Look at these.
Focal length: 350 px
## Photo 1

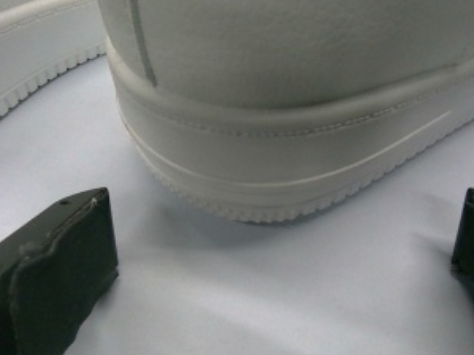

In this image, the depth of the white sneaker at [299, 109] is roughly 0.072 metres.
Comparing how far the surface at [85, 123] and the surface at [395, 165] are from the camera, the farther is the surface at [85, 123].
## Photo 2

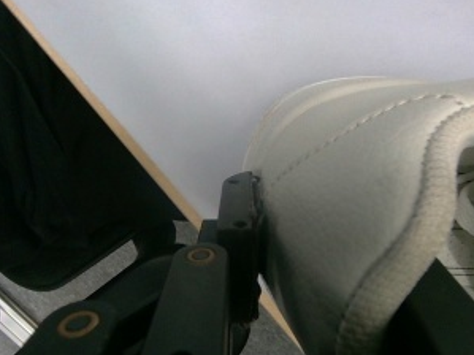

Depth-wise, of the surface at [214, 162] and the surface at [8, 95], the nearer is the surface at [214, 162].
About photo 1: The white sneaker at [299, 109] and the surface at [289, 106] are 0.002 metres apart.
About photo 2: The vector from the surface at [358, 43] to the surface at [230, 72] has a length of 0.056 metres.
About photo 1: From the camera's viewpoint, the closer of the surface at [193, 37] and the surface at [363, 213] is the surface at [193, 37].
